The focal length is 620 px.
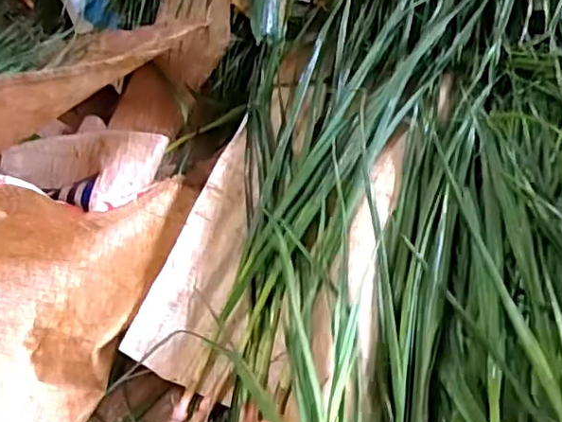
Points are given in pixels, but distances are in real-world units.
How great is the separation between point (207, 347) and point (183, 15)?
476 mm

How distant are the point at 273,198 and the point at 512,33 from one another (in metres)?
0.349

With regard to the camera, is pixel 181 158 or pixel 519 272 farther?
pixel 181 158

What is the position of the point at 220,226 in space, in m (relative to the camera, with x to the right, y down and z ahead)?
(-0.072, 0.018, 0.735)

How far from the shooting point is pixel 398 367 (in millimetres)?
560

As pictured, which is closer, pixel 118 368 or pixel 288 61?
pixel 118 368

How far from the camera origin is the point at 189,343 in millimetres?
680

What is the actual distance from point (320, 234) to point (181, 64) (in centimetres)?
35.7

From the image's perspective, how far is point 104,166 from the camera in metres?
0.767

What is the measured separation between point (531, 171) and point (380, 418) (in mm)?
281

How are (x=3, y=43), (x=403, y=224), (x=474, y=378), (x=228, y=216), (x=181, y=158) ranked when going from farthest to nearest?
(x=3, y=43)
(x=181, y=158)
(x=228, y=216)
(x=403, y=224)
(x=474, y=378)

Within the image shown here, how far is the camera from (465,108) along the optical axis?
715 mm

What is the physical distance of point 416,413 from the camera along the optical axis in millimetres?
543

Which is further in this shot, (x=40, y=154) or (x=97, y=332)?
(x=40, y=154)

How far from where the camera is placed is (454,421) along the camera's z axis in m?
0.542

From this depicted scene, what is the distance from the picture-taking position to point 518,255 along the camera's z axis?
58.0cm

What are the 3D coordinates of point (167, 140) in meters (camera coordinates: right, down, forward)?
(-0.155, -0.097, 0.835)

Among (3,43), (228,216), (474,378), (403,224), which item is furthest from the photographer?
(3,43)

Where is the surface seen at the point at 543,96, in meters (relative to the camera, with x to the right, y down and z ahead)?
(0.293, -0.130, 0.710)

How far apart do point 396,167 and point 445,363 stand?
230mm

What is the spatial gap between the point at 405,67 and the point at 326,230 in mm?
233

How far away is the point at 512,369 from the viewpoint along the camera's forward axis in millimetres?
533

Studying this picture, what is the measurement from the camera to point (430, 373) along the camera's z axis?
559mm
